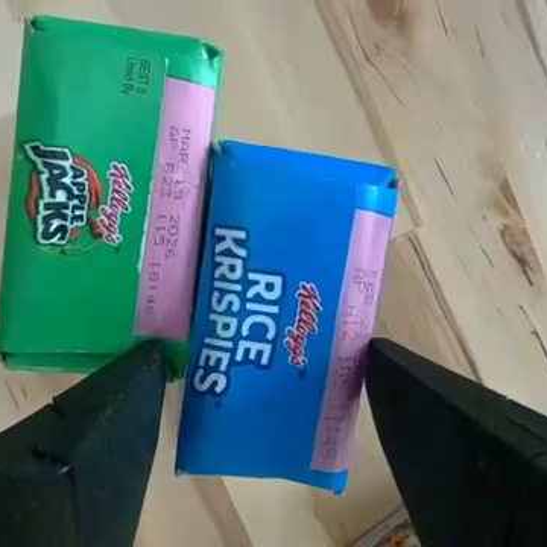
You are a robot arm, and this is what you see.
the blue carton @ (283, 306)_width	4 cm.
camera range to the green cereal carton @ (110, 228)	10 cm.
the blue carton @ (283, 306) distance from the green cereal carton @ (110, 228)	4 cm.
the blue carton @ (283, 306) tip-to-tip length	7 cm.
